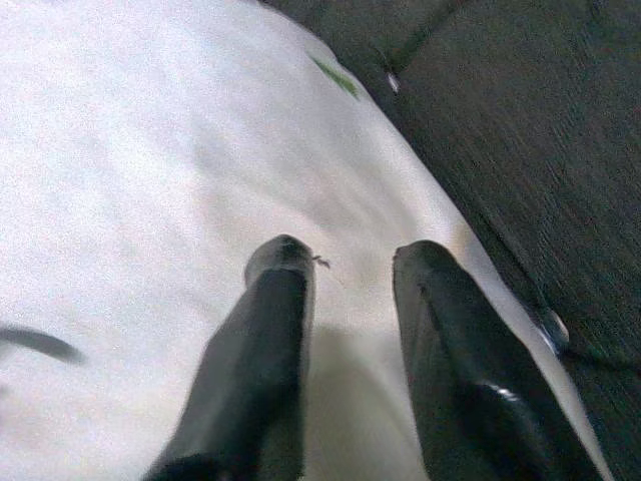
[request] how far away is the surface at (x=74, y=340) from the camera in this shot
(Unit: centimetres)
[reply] 9.9 cm
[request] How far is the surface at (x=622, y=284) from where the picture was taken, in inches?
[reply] 6.5 in
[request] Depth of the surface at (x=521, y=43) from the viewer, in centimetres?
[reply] 22.4 cm
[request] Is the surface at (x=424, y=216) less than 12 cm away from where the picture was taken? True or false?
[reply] false
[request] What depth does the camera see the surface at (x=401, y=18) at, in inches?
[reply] 12.8 in
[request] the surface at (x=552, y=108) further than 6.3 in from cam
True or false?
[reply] true
